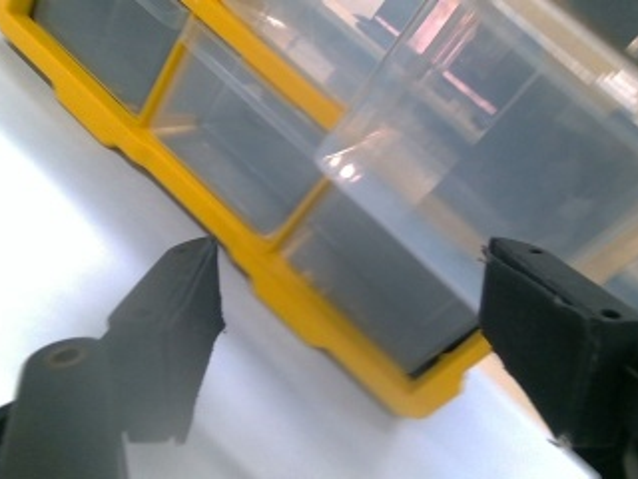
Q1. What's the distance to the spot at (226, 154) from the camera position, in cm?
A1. Approximately 27.4 cm.

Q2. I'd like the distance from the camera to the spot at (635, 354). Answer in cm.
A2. Approximately 7.0 cm.

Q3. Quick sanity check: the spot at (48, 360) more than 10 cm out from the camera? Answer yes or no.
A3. No.

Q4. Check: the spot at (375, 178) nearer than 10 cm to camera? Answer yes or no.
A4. No.

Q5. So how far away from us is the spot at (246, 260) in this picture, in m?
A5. Approximately 0.272 m.

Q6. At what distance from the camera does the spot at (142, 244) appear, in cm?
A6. Approximately 24.7 cm.

